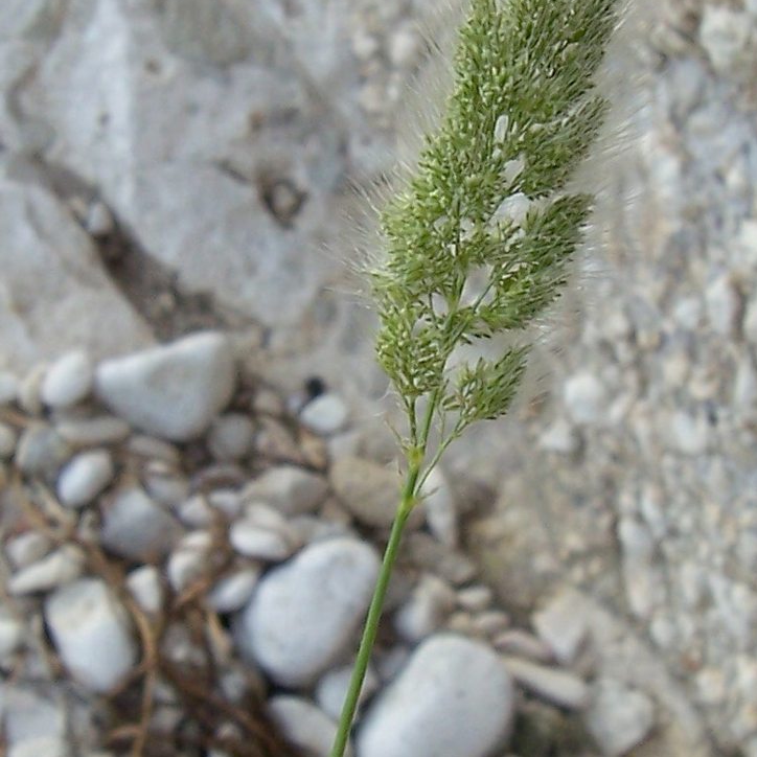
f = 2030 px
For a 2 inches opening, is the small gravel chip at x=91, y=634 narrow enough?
Yes
